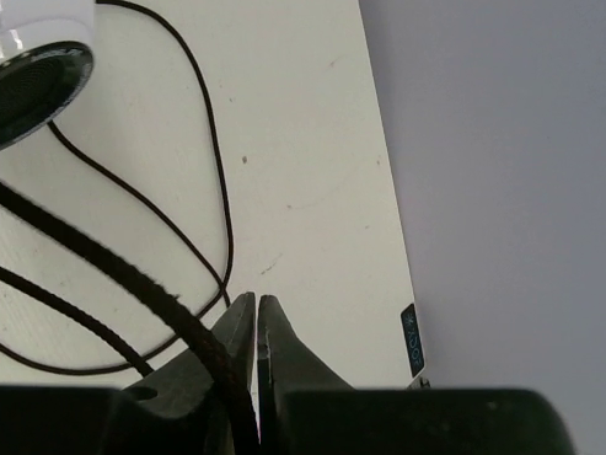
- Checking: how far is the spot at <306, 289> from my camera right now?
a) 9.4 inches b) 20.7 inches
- b
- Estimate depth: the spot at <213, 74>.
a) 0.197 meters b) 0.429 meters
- b
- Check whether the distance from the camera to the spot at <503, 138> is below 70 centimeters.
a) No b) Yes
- b
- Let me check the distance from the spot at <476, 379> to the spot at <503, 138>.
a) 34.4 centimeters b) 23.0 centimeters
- a
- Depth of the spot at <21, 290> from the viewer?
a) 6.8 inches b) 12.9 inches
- b
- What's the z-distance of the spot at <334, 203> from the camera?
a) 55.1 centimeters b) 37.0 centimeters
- a
